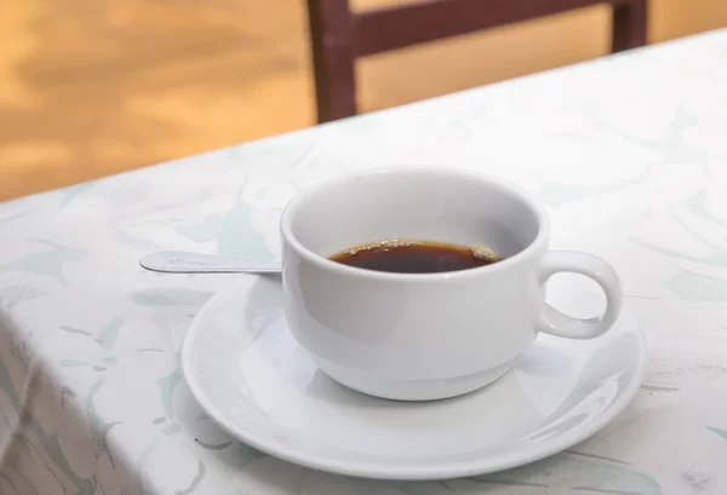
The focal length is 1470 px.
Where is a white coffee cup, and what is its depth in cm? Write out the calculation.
Location: (427, 305)
Edge pixels: (284, 271), (620, 293)
Apparent size = sqrt((620 - 284)^2 + (293 - 271)^2) = 337 px
True size ≈ 10.5 cm
Distance from the camera = focal length * true size / apparent size = 1470 * 10.5 / 337 = 45.8 cm
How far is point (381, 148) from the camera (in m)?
0.68
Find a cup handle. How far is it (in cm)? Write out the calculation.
Location: (593, 272)
Edge pixels: (578, 338), (583, 253)
Apparent size = sqrt((583 - 578)^2 + (338 - 253)^2) = 85 px
True size ≈ 2.7 cm
Distance from the camera = focal length * true size / apparent size = 1470 * 2.7 / 85 = 46.7 cm
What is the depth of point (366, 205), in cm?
51.3
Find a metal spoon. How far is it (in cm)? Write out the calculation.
Location: (204, 264)
Edge pixels: (139, 260), (279, 268)
Apparent size = sqrt((279 - 139)^2 + (268 - 260)^2) = 140 px
True size ≈ 5.0 cm
Distance from the camera = focal length * true size / apparent size = 1470 * 5.0 / 140 = 52.5 cm
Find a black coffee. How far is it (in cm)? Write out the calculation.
Location: (414, 257)
Edge pixels: (331, 257), (498, 258)
Apparent size = sqrt((498 - 331)^2 + (258 - 257)^2) = 167 px
True size ≈ 5.8 cm
Distance from the camera = focal length * true size / apparent size = 1470 * 5.8 / 167 = 51.1 cm
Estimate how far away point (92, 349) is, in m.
0.51
